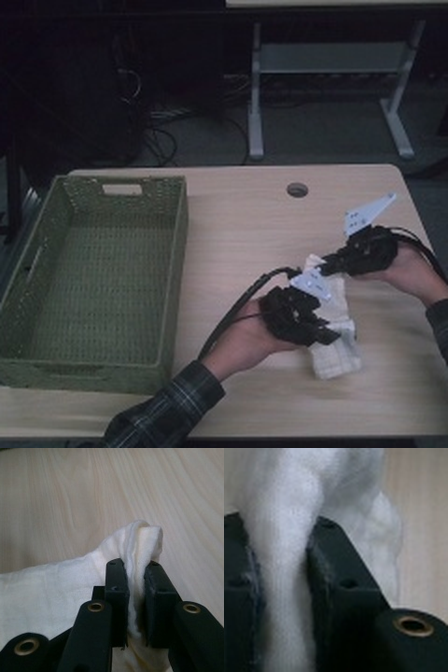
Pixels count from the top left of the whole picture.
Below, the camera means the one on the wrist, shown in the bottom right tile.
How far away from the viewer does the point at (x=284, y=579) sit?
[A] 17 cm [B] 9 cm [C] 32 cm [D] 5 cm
B
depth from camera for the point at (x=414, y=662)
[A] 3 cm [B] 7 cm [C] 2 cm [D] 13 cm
B
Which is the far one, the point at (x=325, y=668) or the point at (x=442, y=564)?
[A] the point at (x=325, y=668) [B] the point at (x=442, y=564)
B
